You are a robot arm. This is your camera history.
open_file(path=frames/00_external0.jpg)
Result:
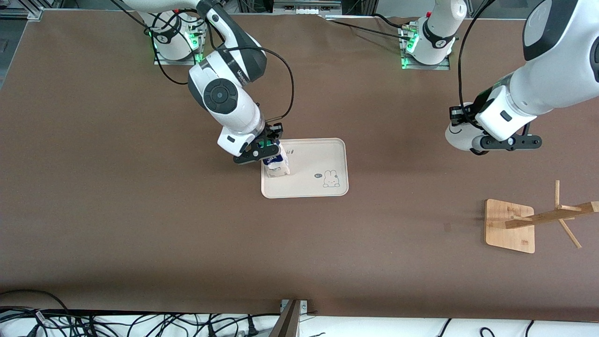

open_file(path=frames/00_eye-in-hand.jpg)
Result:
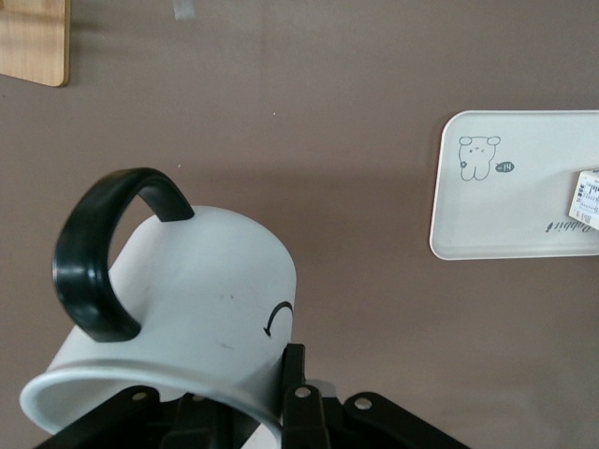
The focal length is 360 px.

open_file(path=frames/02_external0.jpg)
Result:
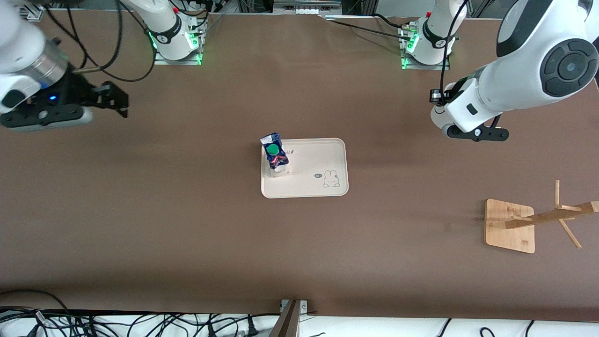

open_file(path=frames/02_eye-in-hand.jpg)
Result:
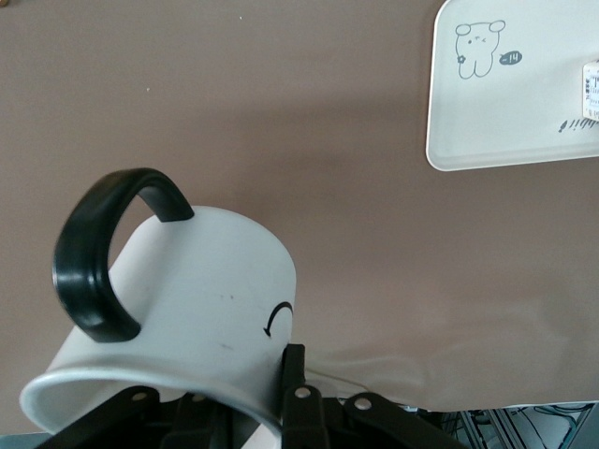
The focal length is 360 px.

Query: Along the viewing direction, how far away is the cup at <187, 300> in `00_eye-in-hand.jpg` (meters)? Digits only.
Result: 0.131
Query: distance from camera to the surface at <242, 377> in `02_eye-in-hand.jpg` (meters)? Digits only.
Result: 0.131
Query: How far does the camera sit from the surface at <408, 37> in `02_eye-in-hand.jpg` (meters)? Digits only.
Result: 0.436
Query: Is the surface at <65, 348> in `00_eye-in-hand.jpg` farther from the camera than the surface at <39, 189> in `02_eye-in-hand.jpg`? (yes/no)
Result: No.
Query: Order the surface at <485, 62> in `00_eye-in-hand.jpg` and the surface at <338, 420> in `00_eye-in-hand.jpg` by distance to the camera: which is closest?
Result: surface at <338, 420> in `00_eye-in-hand.jpg`
